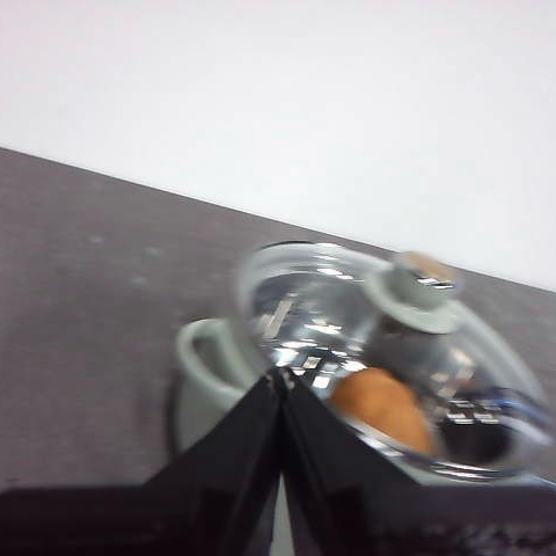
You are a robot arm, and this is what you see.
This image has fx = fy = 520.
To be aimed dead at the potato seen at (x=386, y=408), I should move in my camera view down.
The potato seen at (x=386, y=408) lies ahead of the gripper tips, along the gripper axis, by 19 cm.
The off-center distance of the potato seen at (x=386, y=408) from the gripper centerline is 7 cm to the right.
